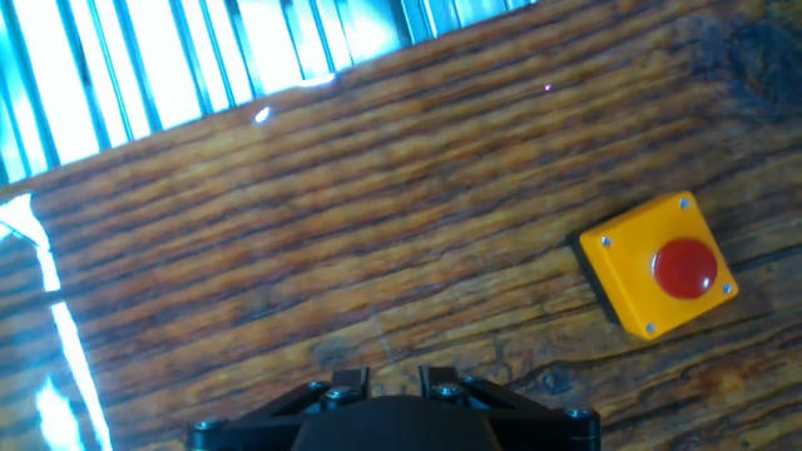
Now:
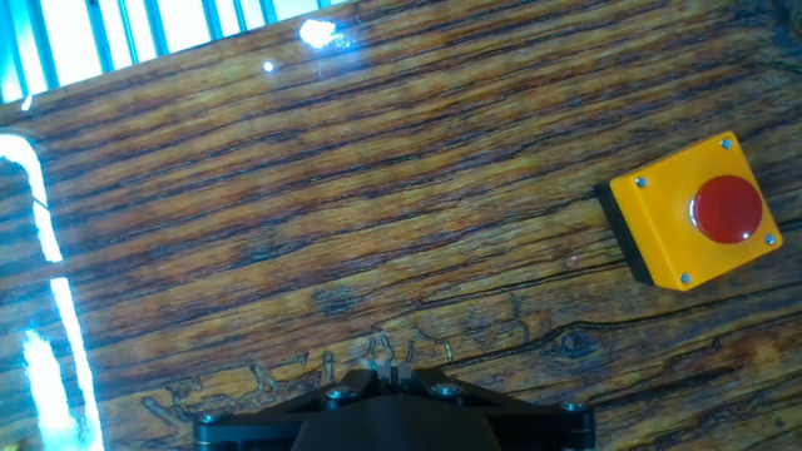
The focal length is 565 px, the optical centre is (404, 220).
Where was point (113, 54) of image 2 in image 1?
[109, 133]
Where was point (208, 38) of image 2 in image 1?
[199, 114]
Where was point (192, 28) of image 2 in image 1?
[183, 105]
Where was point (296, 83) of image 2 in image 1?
[284, 152]
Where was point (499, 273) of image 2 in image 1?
[482, 320]
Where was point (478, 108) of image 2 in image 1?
[455, 168]
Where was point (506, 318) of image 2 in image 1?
[491, 361]
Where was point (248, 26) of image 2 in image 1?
[237, 102]
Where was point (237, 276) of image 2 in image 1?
[238, 334]
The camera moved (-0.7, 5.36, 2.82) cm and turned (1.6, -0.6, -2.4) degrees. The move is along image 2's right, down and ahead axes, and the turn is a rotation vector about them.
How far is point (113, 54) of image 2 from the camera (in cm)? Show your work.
In image 1: (109, 133)
Lens distortion: small
With the camera's turn undone = (109, 133) rotated by (-1.6, 0.6, 2.4) degrees = (121, 137)
Parallax in y = 137 - 54 = 83 px
Pixels from centre = 137 - 220 = -83 px
Depth = (focal length * move down - pixels from centre * move ahead) / parallax = (565 * 5.36 - (-83) * 2.82) / 83 = (3028.4 - (-234.06)) / 83 = 3262.46 / 83 = 39.3 cm
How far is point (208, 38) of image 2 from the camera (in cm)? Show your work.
In image 1: (199, 114)
Lens distortion: small
With the camera's turn undone = (199, 114) rotated by (-1.6, 0.6, 2.4) degrees = (211, 122)
Parallax in y = 122 - 38 = 84 px
Pixels from centre = 122 - 220 = -98 px
Depth = (focal length * move down - pixels from centre * move ahead) / parallax = (565 * 5.36 - (-98) * 2.82) / 84 = (3028.4 - (-276.36)) / 84 = 3304.76 / 84 = 39.3 cm
